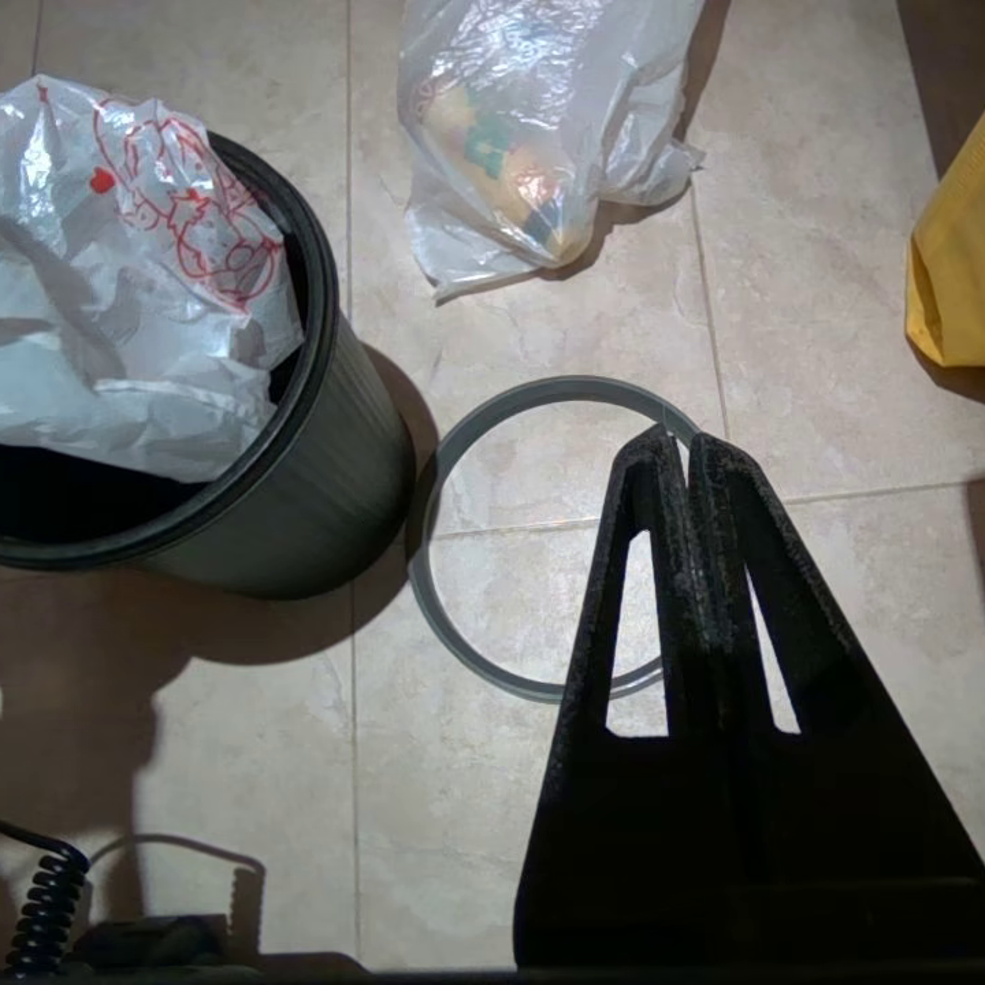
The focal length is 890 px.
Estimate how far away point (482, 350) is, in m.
0.72
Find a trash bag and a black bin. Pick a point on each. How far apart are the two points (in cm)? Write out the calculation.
Trash bag: at (541, 80), depth ≈ 69.9 cm
Black bin: at (272, 531), depth ≈ 51.4 cm
Difference in the image plane ≈ 37.8 cm
Depth difference = 69.9 - 51.4 = 18.5 cm
Total distance = √(difference in the image plane² + depth difference²) = √(37.8² + 18.5²) = 42.1 cm
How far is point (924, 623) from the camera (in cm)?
64.9
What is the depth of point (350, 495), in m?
0.57
